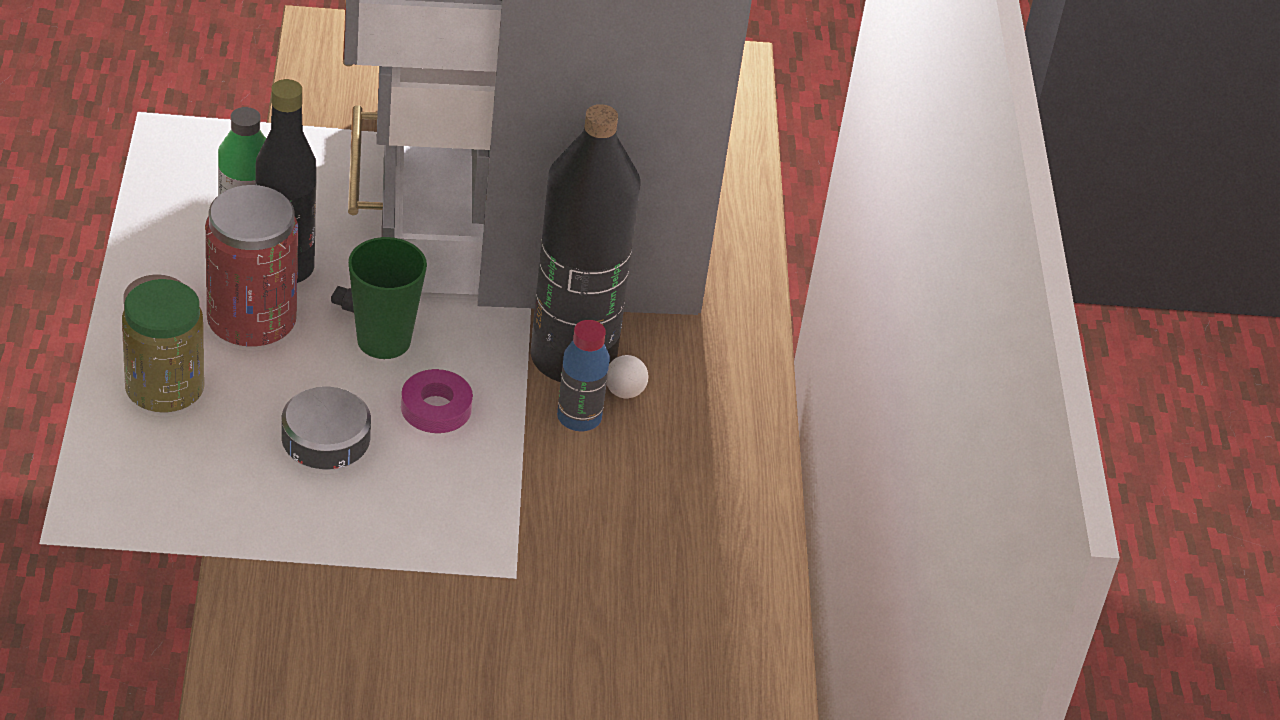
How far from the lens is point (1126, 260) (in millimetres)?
3775

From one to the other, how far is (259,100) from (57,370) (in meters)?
0.635

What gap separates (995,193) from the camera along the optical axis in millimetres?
2247

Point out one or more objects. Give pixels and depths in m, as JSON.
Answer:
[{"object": "cup", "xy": [386, 294], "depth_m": 2.559}]

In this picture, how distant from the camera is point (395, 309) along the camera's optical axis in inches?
101.53

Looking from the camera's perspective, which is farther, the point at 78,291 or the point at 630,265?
the point at 78,291

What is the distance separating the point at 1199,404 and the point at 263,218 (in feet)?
5.397

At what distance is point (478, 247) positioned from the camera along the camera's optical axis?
2662 millimetres

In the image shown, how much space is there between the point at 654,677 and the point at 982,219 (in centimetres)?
50.5

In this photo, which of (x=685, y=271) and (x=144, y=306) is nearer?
(x=144, y=306)

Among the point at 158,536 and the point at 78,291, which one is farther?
the point at 78,291

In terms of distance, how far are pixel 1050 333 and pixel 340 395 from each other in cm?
80.6

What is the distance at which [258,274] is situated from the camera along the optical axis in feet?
8.382

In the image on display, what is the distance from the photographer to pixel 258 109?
3.962 meters

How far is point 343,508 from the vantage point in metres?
2.488

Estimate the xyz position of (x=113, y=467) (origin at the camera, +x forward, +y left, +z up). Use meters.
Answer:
(2.496, 0.497, -0.101)

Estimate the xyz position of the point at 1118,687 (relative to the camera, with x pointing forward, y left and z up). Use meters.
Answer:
(3.327, -0.602, -0.412)

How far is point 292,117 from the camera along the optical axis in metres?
2.566
